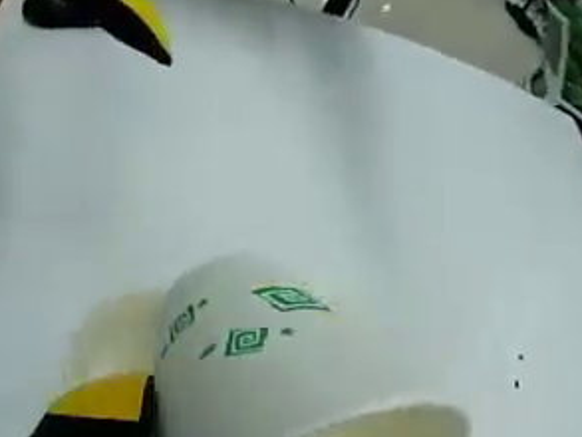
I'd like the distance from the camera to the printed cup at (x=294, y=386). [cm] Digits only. 6.9
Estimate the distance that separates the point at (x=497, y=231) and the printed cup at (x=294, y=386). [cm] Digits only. 52.3
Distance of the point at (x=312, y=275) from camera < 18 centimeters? No.
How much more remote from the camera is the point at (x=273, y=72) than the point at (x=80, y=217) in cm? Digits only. 16.0
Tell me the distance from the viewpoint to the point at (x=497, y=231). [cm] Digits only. 51.3
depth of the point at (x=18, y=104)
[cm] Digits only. 29.8
